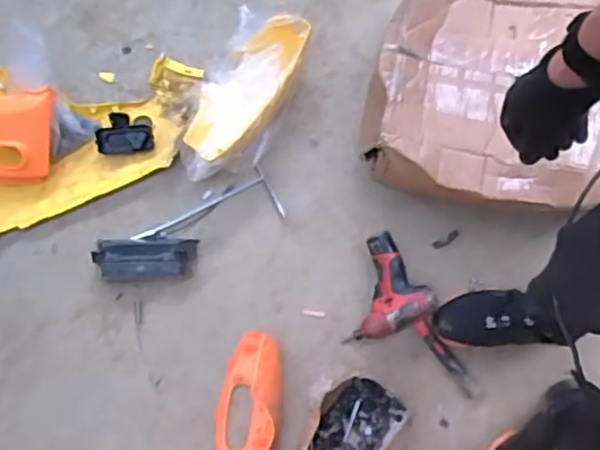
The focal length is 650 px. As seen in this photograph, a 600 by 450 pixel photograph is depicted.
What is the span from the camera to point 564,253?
0.62 metres

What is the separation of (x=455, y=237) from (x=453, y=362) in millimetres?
236

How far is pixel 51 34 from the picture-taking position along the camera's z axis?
1.34m

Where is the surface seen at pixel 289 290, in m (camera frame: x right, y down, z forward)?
(-0.020, 0.125, 1.239)

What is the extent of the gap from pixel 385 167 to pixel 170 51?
523 millimetres

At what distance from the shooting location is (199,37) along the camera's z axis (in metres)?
1.34

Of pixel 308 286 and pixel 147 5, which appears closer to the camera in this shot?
pixel 308 286

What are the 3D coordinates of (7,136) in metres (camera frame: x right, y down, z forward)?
(-0.549, -0.166, 1.241)

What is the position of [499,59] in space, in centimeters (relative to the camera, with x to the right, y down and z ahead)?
(34.2, -28.2, 109.5)

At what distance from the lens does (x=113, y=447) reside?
119.6 centimetres

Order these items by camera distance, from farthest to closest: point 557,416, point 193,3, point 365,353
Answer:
point 193,3 → point 365,353 → point 557,416

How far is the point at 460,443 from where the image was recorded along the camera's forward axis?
3.846 ft

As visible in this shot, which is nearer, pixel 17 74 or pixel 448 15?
pixel 448 15

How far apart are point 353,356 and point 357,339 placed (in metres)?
0.03

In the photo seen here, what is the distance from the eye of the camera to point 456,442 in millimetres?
1170

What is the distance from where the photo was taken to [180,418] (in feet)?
4.00

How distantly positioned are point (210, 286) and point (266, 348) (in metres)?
0.18

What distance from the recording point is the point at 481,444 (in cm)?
115.1

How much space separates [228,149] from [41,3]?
0.56 m

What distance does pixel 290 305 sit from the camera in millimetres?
1235

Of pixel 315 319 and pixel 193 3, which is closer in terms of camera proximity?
pixel 315 319

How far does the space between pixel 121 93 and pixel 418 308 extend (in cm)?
74.0

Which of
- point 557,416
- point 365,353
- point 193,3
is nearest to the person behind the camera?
point 557,416
